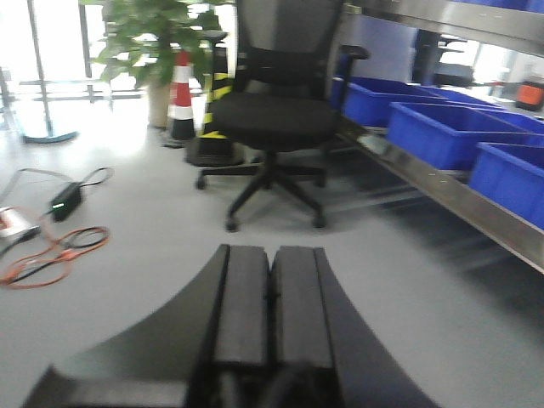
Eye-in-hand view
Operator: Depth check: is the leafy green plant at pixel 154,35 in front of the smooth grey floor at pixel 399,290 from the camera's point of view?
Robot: No
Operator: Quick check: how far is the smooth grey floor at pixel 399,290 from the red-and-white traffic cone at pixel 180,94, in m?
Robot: 1.53 m
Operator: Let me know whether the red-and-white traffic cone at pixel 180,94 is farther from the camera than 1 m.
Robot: Yes
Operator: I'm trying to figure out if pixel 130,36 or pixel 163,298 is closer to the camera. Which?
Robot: Pixel 163,298
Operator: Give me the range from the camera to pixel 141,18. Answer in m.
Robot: 2.22 m
